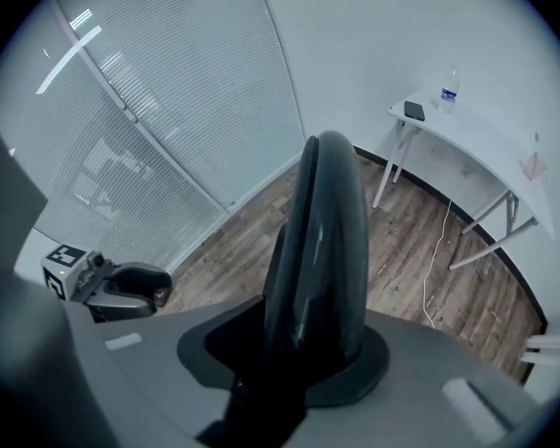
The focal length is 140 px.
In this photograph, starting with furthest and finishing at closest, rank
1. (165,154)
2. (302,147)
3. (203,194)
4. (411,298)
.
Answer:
(302,147)
(203,194)
(165,154)
(411,298)

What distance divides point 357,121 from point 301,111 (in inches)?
20.49

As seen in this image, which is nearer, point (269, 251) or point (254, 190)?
point (269, 251)

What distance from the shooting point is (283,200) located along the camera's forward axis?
51.93 inches

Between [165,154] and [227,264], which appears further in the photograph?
[227,264]

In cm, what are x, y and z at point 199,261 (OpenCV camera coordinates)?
(-78.5, 36.4, 129.5)

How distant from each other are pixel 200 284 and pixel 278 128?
61.94 inches

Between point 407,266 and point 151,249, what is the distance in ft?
6.832

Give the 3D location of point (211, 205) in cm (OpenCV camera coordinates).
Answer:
(-63.3, -16.8, 126.4)

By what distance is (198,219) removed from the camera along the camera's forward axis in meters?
1.260

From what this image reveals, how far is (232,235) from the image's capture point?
131.3 cm

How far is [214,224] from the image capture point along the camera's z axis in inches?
54.54

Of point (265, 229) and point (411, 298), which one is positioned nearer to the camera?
point (411, 298)

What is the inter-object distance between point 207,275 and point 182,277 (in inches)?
14.02

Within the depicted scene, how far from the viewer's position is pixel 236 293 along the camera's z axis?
103.9 centimetres

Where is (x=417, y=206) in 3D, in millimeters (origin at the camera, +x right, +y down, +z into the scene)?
(1121, -144, 898)

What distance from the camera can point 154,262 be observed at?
1.170 meters

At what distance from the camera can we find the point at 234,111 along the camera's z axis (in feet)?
2.856

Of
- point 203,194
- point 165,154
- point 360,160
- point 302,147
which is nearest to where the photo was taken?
point 165,154

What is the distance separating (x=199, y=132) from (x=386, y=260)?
1561 millimetres

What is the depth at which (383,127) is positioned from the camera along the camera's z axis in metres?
0.884

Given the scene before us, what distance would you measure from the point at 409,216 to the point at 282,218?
1.052 metres

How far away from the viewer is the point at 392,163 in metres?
0.642
